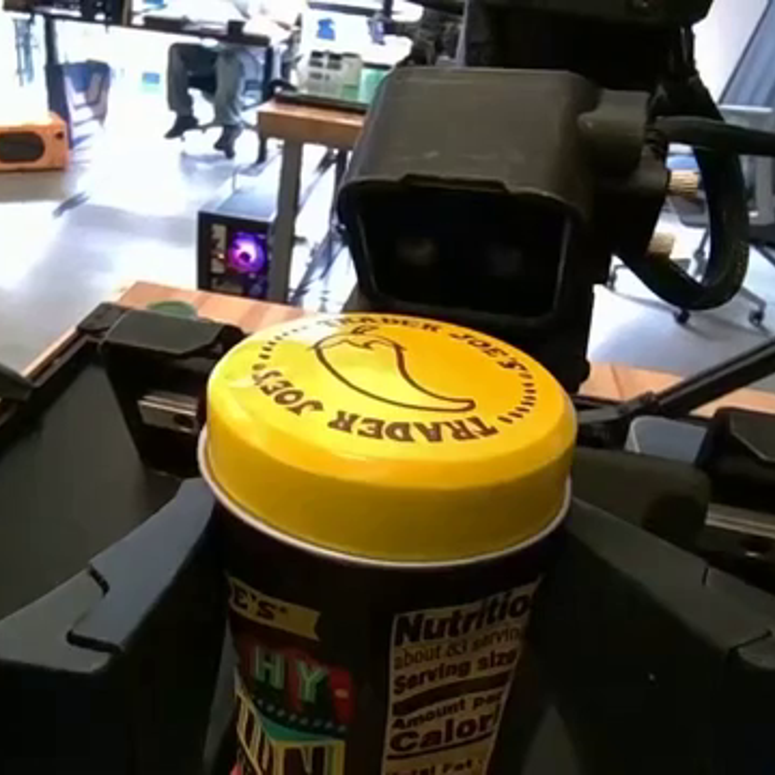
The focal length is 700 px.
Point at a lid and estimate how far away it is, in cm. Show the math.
Pixel: (390, 423)
Edges: (206, 418), (568, 458)
Apparent span = sqrt((568 - 206)**2 + (458 - 418)**2) = 364 px
True span ~ 4.4 cm
Distance = focal length * true span / apparent span = 700 * 4.4 / 364 = 8.5 cm
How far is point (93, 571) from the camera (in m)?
0.073
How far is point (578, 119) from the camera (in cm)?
13.3
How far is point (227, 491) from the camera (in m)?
0.086
